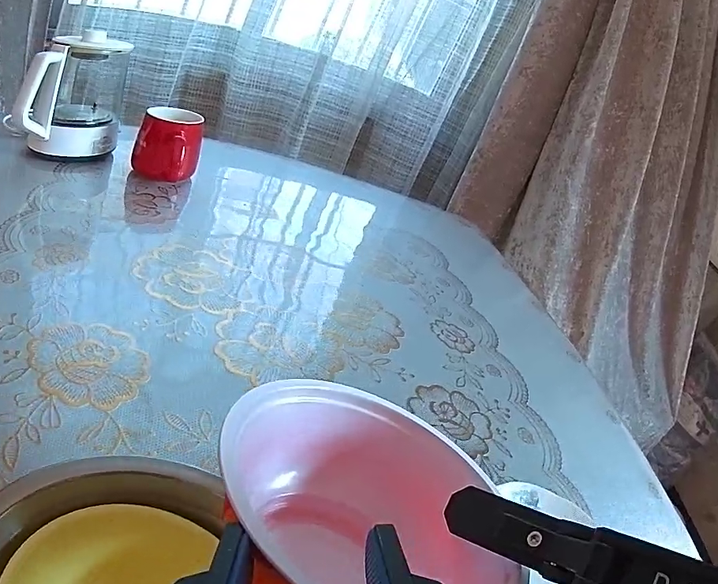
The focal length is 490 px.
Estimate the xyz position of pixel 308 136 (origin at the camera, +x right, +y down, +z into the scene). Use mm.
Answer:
(-112, -378, 1119)

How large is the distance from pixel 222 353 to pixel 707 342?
2.261m

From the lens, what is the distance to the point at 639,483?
47.7 cm

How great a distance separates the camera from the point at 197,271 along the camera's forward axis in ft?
1.463

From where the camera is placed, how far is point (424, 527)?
0.178 metres

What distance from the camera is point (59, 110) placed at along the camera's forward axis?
1.744 ft

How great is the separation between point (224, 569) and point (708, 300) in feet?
7.987

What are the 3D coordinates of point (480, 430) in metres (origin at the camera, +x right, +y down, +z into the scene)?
(0.113, 0.122, 0.420)

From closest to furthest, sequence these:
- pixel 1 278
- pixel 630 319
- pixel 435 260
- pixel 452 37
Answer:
pixel 1 278 → pixel 435 260 → pixel 452 37 → pixel 630 319

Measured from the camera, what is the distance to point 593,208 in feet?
3.380

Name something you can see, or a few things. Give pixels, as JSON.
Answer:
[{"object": "red bowl", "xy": [361, 529]}]

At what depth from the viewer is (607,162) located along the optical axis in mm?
995

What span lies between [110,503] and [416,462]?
13.8cm

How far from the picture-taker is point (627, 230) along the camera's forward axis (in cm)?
103.3

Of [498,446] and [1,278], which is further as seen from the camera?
[498,446]

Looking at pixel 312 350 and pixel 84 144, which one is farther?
pixel 84 144

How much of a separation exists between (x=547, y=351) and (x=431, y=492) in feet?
1.685

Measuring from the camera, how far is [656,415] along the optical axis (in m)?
1.375
